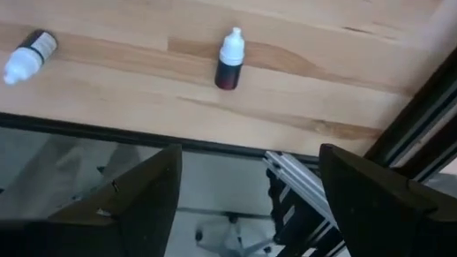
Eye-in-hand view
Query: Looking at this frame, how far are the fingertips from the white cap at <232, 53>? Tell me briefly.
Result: Roughly 114 mm.
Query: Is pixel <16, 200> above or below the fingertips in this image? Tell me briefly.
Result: In the image, pixel <16, 200> is below the fingertips.
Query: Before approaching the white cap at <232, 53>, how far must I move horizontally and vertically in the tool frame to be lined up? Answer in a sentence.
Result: To center the white cap at <232, 53> on the tool axis, the gripper moves 9 mm to the left and 21 mm up.
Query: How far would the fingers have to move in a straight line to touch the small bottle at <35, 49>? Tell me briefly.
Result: 176 mm, roughly.
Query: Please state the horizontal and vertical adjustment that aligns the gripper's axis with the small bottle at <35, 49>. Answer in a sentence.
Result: It's 143 mm to the left and 27 mm up in the gripper's frame.
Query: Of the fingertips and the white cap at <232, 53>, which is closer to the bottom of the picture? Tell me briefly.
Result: The fingertips are nearer the bottom of the picture than the white cap at <232, 53>.
